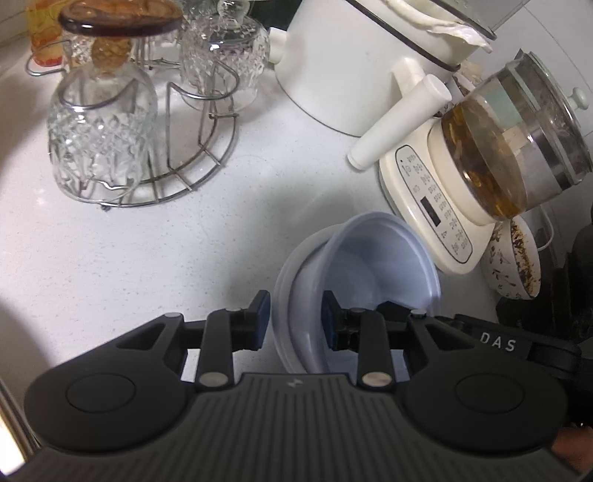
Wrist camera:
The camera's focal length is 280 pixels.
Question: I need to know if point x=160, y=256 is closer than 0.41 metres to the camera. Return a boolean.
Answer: True

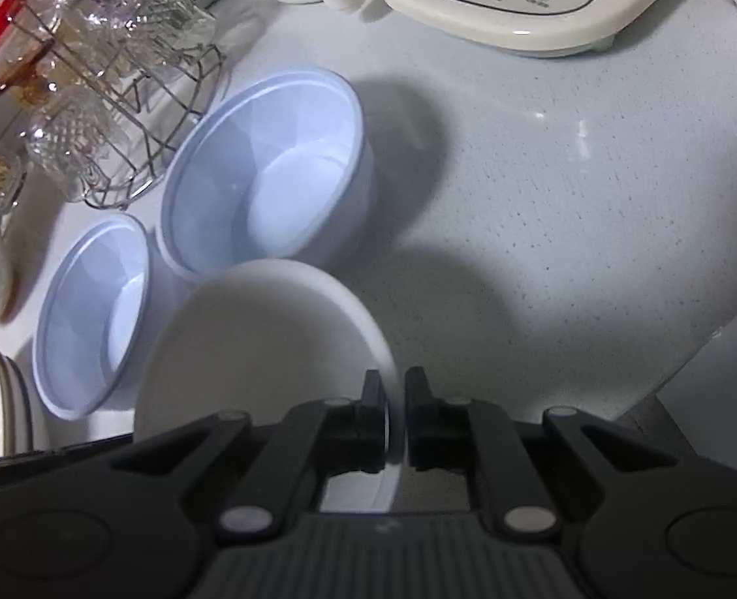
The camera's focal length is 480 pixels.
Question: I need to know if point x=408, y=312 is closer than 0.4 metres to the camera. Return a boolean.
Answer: True

